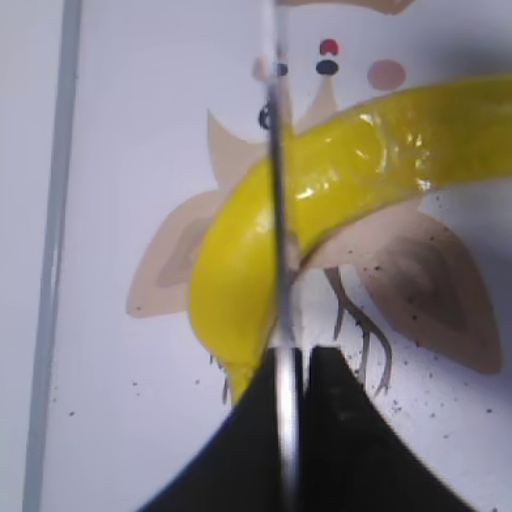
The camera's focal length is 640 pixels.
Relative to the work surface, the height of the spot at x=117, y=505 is 0.0 inches.
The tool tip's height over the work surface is 4.3 inches.
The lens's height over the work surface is 8.9 inches.
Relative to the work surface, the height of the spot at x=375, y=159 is 1.3 inches.
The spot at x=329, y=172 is 1.3 inches above the work surface.
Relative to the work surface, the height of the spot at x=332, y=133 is 1.3 inches.
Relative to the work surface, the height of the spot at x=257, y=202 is 1.3 inches.
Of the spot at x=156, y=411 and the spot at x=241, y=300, the spot at x=156, y=411 is lower.
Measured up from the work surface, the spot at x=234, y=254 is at 1.3 inches.
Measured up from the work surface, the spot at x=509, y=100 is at 1.3 inches.
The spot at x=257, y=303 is 1.0 inches above the work surface.
